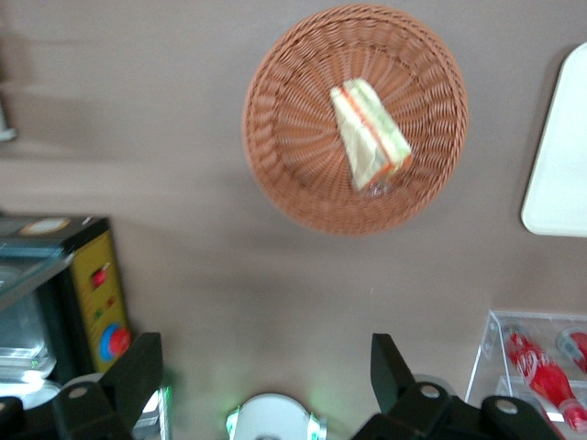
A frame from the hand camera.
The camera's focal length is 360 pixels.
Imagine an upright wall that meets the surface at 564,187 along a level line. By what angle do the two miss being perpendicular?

0 deg

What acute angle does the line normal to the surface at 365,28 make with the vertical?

57 deg

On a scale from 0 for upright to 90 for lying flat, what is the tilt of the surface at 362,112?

40 deg

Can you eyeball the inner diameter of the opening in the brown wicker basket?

10.9 inches

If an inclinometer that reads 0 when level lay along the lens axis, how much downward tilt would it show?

71 deg

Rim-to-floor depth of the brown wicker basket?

1.8 inches

